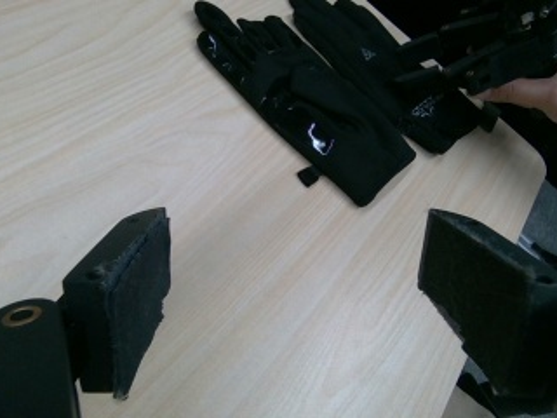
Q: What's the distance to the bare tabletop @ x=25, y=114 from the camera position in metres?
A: 0.230 m.
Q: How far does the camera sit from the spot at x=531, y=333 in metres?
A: 0.069 m.
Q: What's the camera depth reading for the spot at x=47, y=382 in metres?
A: 0.050 m.
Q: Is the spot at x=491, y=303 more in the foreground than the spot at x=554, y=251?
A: Yes.
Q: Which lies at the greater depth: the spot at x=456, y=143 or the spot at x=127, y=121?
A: The spot at x=456, y=143.
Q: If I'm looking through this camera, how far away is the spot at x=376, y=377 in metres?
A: 0.238 m.
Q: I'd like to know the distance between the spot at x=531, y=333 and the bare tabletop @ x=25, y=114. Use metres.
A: 0.274 m.
